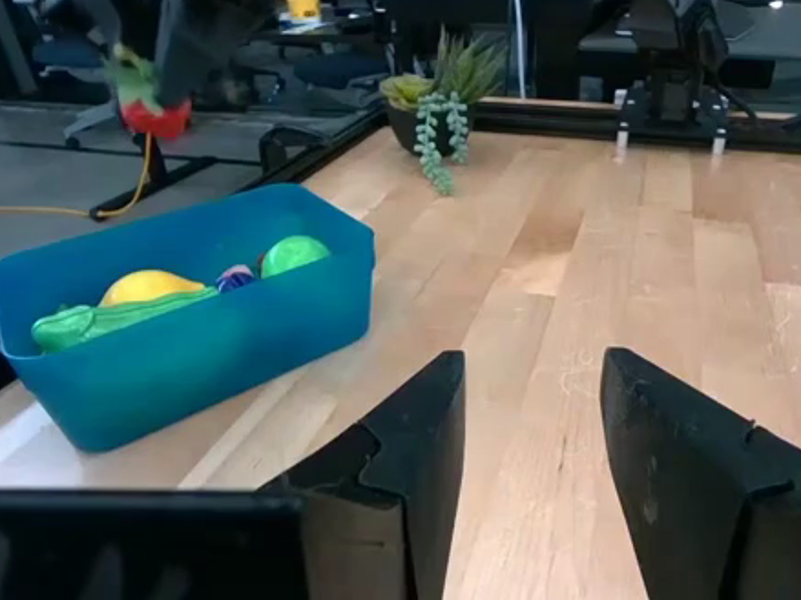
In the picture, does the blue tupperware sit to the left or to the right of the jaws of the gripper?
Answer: Left.
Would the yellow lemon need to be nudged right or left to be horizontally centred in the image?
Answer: Right.
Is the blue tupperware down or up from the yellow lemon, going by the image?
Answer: Down.
